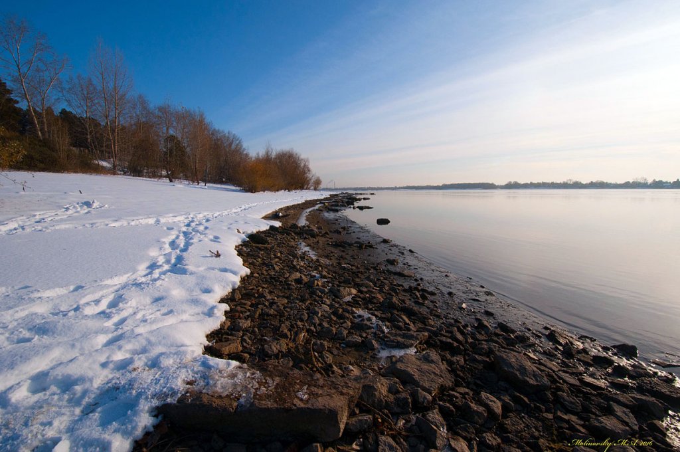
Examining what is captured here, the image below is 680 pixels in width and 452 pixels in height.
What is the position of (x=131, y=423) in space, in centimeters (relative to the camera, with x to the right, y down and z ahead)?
(-159, 150, 206)

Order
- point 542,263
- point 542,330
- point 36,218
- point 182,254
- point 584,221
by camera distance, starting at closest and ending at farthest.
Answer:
point 542,330, point 182,254, point 36,218, point 542,263, point 584,221

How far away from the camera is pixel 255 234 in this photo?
963 cm

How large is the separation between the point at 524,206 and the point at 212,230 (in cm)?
3987

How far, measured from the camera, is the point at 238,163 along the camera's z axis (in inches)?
1780

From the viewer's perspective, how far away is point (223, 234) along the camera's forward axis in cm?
892

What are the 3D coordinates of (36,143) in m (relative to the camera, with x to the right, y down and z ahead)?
(-25.11, -6.83, 22.31)

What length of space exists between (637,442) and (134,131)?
50.4 meters

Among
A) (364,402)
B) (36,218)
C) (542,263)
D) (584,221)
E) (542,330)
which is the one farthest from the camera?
(584,221)

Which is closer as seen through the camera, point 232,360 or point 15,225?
point 232,360

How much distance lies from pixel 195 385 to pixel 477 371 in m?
3.38

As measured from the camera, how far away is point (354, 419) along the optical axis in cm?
245

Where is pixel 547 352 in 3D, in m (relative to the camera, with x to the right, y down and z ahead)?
(3.37, 2.06, 4.39)

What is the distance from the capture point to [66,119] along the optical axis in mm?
37500

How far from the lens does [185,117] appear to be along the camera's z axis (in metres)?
35.3

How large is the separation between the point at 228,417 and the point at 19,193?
14.9 m

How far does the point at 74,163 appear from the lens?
2481 centimetres

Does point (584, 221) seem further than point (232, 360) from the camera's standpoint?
Yes

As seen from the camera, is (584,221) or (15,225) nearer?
(15,225)

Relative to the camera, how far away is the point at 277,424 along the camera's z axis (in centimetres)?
227

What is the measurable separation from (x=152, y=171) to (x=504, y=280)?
43.7 meters

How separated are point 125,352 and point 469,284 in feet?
25.2

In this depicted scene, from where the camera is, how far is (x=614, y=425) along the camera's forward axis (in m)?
2.80
